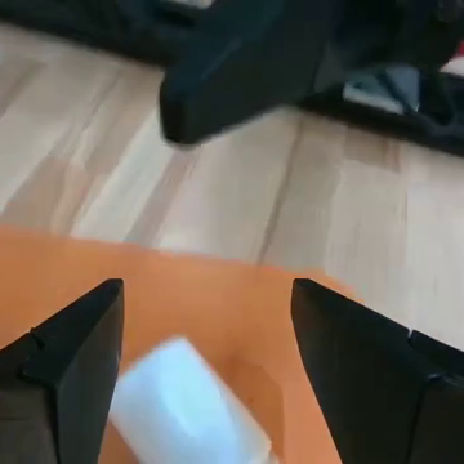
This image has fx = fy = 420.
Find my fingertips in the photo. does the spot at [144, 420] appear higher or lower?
lower
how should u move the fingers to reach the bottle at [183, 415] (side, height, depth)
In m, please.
0.01 m to the left; 0.05 m down; 0.01 m forward
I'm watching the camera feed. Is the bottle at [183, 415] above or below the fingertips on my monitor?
below
